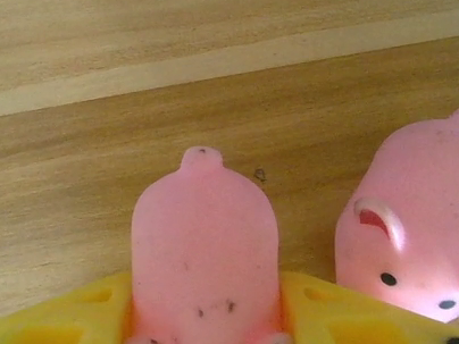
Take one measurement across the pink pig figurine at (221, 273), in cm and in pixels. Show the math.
Real size ≈ 2.6 cm
Opposite edges: (131, 273), (278, 273)
Size in the image = 278 - 131 = 147 px
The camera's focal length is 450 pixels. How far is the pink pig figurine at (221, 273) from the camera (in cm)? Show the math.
Distance = focal length · real size / size in the image = 450 · 2.6 / 147 = 8.0 cm
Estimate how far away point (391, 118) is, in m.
0.12
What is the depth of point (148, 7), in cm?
13.9
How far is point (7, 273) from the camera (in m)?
0.11
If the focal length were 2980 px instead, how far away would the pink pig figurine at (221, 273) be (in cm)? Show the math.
Distance = focal length · real size / size in the image = 2980 · 2.6 / 147 = 52.7 cm
